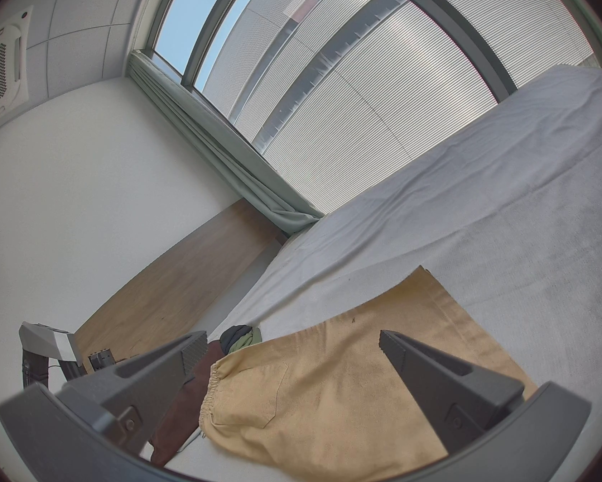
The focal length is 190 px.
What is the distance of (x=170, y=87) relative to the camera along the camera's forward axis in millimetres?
980

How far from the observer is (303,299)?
0.481 m

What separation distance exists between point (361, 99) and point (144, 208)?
137.9 cm

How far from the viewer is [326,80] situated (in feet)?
2.681

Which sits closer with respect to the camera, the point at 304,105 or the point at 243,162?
the point at 304,105

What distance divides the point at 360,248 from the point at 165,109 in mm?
1788

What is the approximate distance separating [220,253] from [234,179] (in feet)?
1.715

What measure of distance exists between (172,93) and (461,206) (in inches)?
71.19

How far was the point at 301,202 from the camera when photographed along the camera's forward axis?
1212 millimetres

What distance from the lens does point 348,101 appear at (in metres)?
0.835

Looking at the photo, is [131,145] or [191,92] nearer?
[131,145]

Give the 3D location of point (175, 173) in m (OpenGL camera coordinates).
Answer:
(-0.881, 0.477, -1.106)

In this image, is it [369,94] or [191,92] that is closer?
[369,94]

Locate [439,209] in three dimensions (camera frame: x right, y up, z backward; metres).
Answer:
(0.300, 0.066, -0.345)

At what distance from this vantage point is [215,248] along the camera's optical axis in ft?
3.499

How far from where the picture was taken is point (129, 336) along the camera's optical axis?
60.0cm

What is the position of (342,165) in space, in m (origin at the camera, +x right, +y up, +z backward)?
(0.247, 0.442, -1.033)

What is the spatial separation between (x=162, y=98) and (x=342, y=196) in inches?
64.51

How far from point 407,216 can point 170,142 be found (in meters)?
1.645

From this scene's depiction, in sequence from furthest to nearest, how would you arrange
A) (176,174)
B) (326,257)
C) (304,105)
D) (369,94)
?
1. (176,174)
2. (304,105)
3. (369,94)
4. (326,257)

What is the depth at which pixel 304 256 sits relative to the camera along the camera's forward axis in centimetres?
80.3

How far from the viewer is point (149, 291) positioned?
2.453ft

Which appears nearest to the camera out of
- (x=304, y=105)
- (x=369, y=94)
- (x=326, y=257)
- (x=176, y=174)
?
(x=326, y=257)
